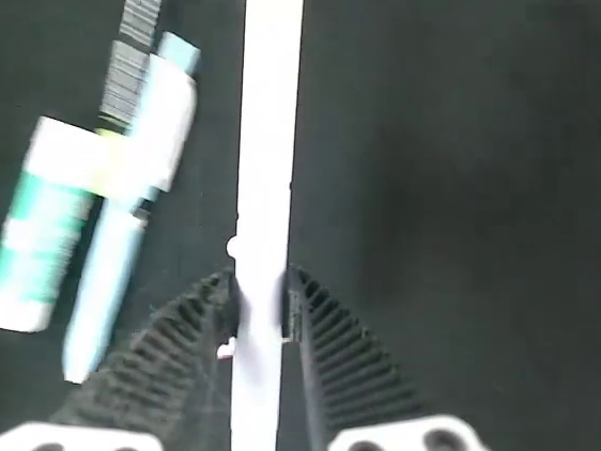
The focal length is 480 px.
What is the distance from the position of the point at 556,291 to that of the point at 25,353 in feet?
0.73

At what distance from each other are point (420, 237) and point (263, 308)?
97mm

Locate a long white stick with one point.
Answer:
(266,184)

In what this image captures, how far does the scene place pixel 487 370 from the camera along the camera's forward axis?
0.683 ft

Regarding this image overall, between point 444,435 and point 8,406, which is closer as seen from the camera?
point 444,435

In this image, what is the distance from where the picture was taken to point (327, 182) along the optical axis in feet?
0.66

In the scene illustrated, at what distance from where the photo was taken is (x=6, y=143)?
192 millimetres

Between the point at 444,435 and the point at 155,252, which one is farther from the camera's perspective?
the point at 155,252

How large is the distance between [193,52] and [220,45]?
0.038 feet

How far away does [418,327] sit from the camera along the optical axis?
20.6 centimetres

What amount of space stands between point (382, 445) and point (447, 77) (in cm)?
16.6

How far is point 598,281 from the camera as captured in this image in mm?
211

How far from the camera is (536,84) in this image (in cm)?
20.3

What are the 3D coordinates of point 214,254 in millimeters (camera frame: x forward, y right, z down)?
(199, -36, 12)

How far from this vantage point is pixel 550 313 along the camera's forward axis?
0.21 metres

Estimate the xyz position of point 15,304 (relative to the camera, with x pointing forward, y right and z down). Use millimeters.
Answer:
(178, -105, 29)

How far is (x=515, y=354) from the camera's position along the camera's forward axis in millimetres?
209
